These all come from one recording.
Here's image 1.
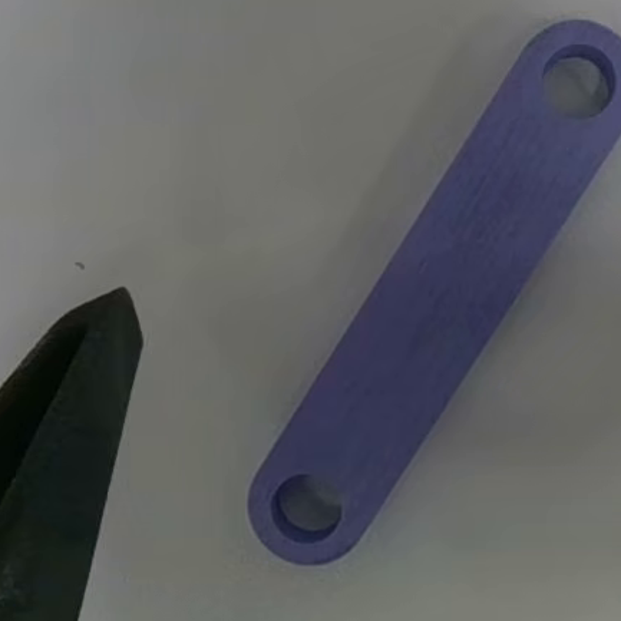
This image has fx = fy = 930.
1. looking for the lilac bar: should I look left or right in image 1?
right
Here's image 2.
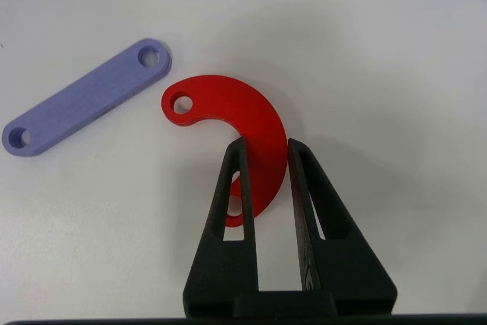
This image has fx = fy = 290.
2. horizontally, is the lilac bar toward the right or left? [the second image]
left
